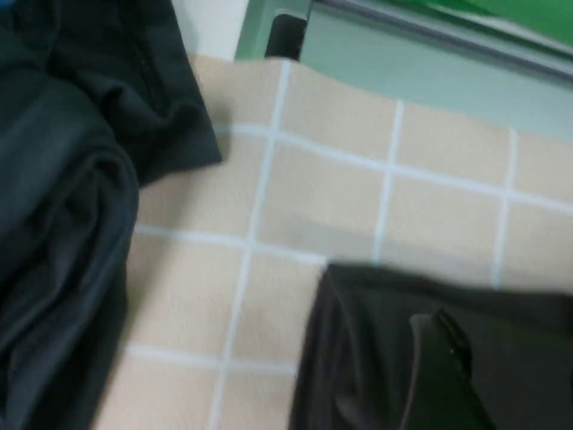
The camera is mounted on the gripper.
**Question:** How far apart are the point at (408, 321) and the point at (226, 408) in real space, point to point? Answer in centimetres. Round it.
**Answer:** The distance is about 7 centimetres.

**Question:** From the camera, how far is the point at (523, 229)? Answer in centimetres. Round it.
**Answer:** It's roughly 20 centimetres from the lens.

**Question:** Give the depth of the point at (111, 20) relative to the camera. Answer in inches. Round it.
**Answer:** That's 7 inches.

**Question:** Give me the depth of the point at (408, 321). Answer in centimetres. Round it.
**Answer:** It's 19 centimetres away.

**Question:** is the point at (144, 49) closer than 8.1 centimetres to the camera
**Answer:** Nope

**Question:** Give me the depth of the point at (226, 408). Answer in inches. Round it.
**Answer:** 7 inches from the camera.

